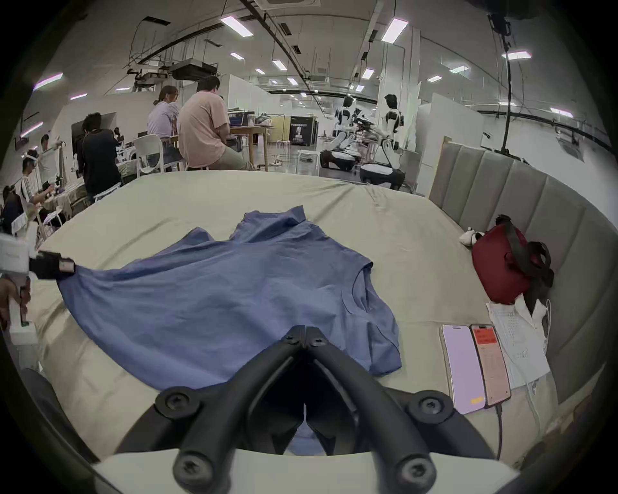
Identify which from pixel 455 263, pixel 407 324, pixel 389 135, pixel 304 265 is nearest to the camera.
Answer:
pixel 407 324

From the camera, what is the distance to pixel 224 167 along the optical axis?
1.40 meters

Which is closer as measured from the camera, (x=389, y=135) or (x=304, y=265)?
(x=304, y=265)

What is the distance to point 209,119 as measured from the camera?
3.456ft

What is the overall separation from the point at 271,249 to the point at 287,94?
7840 millimetres

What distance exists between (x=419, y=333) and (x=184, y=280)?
1.273 ft

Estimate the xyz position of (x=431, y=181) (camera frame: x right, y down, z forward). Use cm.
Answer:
(67.5, -36.2, 82.3)

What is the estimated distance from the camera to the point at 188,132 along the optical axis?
1.04 metres

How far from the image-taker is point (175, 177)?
0.82 m

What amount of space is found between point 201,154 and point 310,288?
1.50m

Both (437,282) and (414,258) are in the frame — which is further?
(414,258)

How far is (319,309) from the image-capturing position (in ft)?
0.78

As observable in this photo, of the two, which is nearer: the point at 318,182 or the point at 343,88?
the point at 318,182

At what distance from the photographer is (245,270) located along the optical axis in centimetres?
28.9

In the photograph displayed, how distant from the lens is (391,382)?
0.561 feet

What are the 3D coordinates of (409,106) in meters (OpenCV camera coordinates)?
(1.886, -2.629, 2.422)

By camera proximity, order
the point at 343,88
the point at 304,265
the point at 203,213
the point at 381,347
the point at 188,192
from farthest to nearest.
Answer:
the point at 343,88
the point at 188,192
the point at 203,213
the point at 304,265
the point at 381,347

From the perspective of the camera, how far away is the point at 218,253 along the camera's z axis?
0.33 metres

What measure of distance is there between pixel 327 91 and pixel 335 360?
7.95 m

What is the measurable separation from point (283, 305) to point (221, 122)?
151.2 centimetres

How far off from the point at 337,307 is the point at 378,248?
21.9 cm

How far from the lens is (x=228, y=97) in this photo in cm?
440.0

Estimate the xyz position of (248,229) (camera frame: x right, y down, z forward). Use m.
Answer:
(-0.137, -0.041, 0.395)
